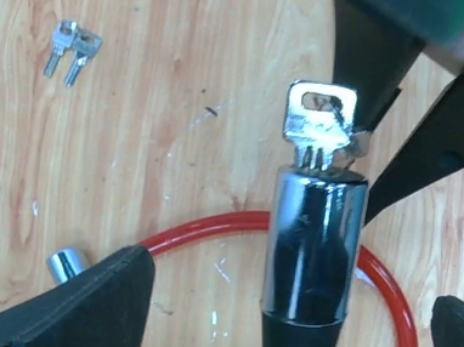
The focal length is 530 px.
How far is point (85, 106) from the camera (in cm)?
37.1
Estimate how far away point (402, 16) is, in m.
0.070
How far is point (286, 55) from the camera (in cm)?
35.6
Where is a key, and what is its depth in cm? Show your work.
Position in the image: (66, 32)
Endpoints: (45, 74), (72, 20)
Apparent size = √((72 - 45)² + (74 - 20)²) = 60 px
True size ≈ 4.3 cm
Depth = focal length × true size / apparent size = 530 × 4.3 / 60 = 38.0 cm
